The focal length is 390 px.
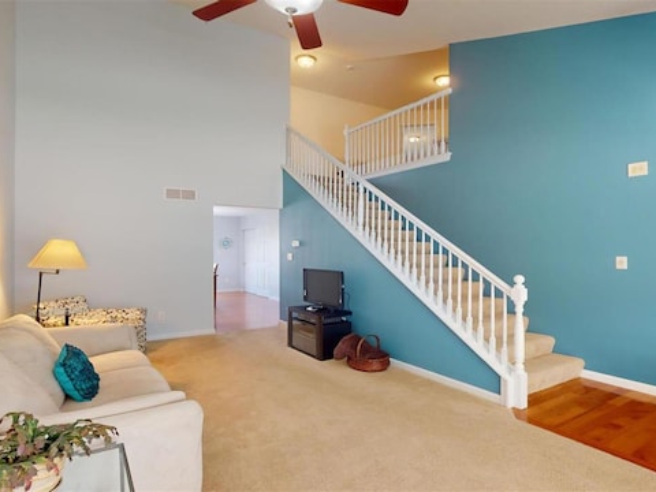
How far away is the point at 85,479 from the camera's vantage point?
1.32m

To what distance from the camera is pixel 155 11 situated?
16.9 feet

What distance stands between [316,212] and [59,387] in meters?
3.85

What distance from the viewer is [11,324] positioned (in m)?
2.35

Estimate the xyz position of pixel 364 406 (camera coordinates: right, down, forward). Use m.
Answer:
(0.28, 1.29, 3.16)

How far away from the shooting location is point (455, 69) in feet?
17.0

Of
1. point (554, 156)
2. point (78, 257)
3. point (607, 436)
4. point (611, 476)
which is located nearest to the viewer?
point (611, 476)

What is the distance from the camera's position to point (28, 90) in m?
4.40

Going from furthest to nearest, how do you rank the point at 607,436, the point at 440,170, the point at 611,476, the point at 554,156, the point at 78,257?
1. the point at 440,170
2. the point at 554,156
3. the point at 78,257
4. the point at 607,436
5. the point at 611,476

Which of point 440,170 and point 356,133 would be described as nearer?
point 440,170

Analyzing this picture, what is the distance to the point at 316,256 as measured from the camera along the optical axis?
17.9 feet

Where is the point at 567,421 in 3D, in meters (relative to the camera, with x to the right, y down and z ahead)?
(1.75, 1.29, 3.01)

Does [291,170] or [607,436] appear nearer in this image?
[607,436]

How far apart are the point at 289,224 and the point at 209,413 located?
3586 millimetres

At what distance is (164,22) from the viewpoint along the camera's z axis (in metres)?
5.24

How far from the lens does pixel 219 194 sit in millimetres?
5674

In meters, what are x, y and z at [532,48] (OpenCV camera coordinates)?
(2.22, -2.16, 4.46)

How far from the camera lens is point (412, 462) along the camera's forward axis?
236 cm

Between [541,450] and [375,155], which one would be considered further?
[375,155]

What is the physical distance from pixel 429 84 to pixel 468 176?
3679 mm

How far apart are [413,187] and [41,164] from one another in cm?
482

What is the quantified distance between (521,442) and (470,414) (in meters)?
0.44

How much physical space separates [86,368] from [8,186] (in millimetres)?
3058
